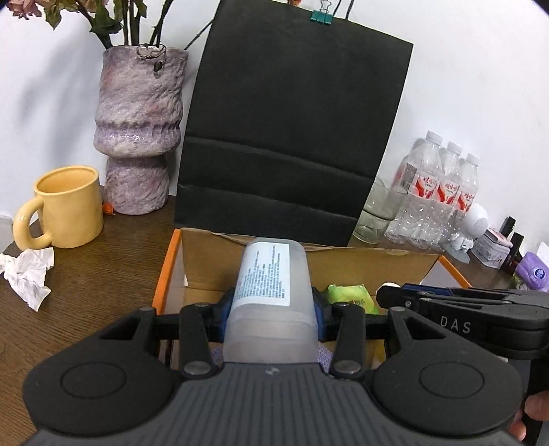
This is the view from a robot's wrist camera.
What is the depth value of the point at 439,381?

Close to 4.5 cm.

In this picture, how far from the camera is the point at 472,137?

Estimated at 39.9 cm.

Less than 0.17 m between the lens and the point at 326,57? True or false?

False

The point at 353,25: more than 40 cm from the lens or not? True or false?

False

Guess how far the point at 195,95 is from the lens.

Looks like 26.3 cm.

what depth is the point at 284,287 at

Approximately 11.1 cm.

